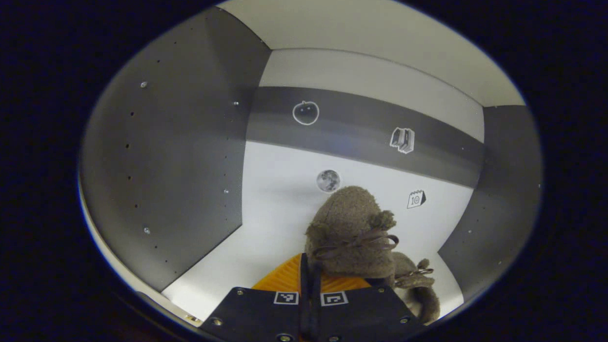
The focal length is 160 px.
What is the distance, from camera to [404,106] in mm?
203

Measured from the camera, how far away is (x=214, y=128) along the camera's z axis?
188 mm

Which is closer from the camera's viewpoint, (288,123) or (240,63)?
(240,63)

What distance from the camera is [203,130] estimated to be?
168mm

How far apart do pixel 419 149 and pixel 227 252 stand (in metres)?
0.406

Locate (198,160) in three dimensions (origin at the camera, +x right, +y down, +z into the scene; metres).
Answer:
(-0.141, -0.016, 0.173)

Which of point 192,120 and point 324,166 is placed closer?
point 192,120

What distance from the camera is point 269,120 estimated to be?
0.880 feet

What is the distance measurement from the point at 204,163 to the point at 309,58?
27.4 centimetres

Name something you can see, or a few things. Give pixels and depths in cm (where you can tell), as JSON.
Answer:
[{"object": "shoe cabinet", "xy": [198, 158], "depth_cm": 17.3}, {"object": "fuzzy shoe", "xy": [352, 231]}]

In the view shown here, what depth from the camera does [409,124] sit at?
208mm

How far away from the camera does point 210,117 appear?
171mm

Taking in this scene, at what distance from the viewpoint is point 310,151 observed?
265mm

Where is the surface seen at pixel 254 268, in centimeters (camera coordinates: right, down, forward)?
(-8.6, 18.8, 20.7)

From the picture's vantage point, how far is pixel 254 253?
24.5 cm

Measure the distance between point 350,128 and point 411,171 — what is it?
138 mm

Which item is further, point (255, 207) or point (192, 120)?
point (255, 207)

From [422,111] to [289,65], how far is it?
26.2 cm
